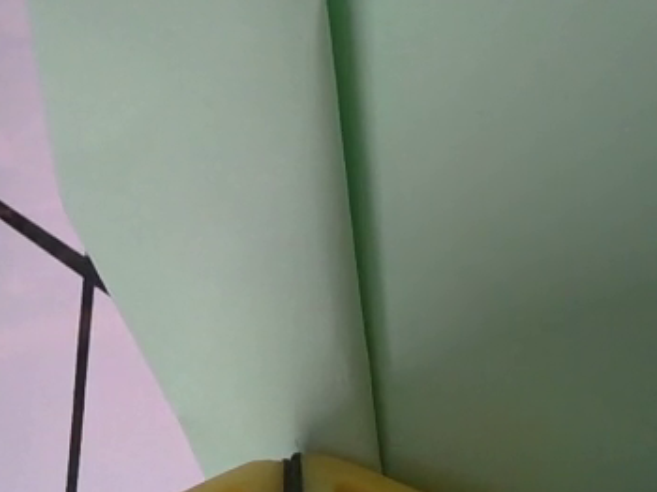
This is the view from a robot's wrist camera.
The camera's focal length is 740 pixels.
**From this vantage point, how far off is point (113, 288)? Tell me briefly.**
12.5cm, roughly.

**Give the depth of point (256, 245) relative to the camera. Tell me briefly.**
Approximately 9.7cm.

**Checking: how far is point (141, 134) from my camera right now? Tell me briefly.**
I'd estimate 11.3cm.

